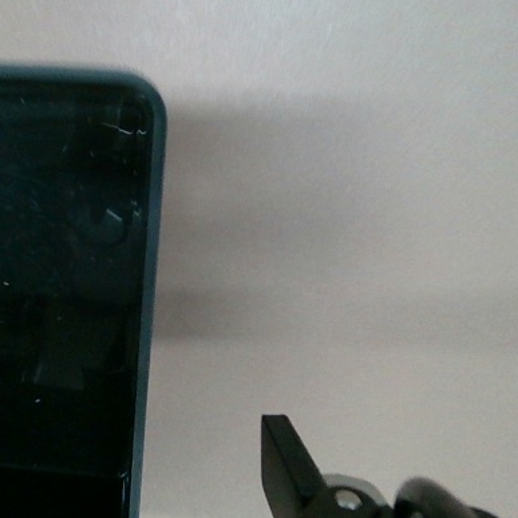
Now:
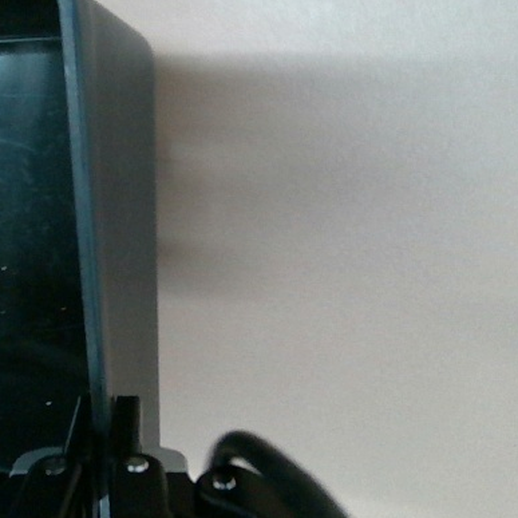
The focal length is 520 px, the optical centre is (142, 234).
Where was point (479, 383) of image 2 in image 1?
[354, 397]
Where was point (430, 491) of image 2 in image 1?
hidden
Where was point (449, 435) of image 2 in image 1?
[335, 453]
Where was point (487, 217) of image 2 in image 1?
[331, 233]
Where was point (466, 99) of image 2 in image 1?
[291, 123]
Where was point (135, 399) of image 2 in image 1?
on the gripper
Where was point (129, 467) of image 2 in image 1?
on the gripper
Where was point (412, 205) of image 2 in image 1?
[261, 229]
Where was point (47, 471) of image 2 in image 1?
on the gripper
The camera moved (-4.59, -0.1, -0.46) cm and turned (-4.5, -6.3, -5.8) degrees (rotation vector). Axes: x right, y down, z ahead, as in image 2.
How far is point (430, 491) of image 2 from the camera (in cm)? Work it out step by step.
In image 1: hidden, so can't triangulate
Depth by eye ≈ 31.5 cm
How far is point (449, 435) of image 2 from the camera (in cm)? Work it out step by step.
In image 1: (335, 453)
Lens distortion: small
Without the rotation = (335, 453) rotated by (4.5, 6.3, 5.8) degrees = (374, 436)
Disparity in x = 374 − 449 = -75 px
Pixels from centre = 374 − 142 = 232 px
Depth = (focal length × move right − pixels from centre × move ahead) / disparity = (520 × (-4.59) − 232 × (-0.46)) / (-75) = (-2386.8 − (-106.72)) / (-75) = -2280.08 / (-75) = 30.4 cm
